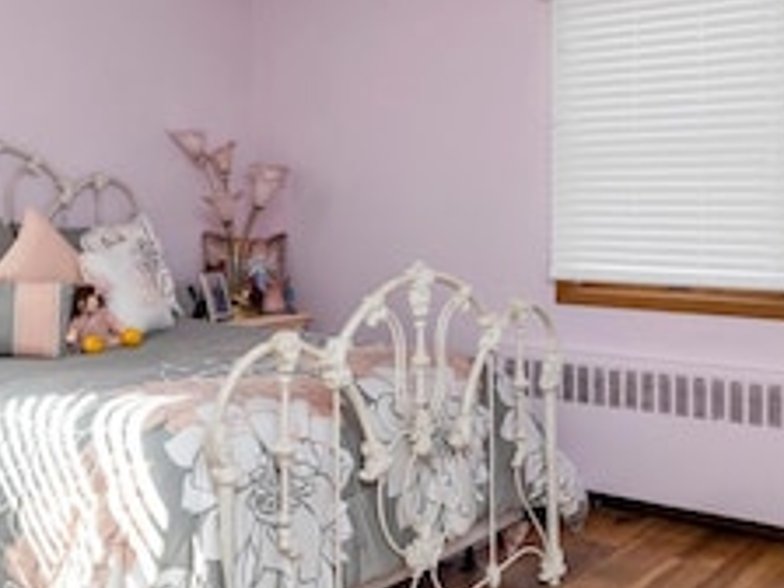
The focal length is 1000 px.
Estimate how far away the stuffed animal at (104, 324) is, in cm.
359.6
